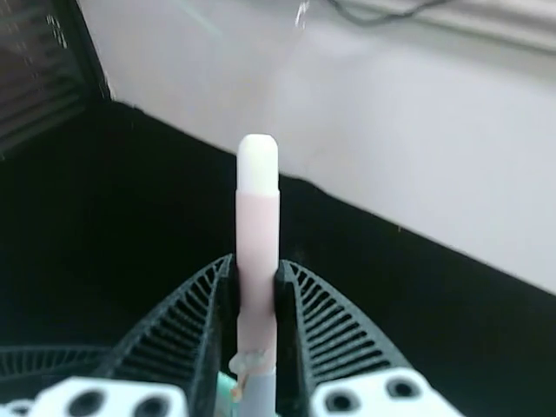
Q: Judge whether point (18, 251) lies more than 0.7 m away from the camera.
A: no
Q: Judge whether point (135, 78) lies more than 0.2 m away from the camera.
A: yes
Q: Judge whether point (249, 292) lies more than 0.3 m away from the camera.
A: no
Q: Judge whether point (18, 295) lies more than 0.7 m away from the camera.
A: no
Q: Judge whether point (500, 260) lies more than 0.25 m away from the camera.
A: yes
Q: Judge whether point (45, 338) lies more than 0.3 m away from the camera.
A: yes
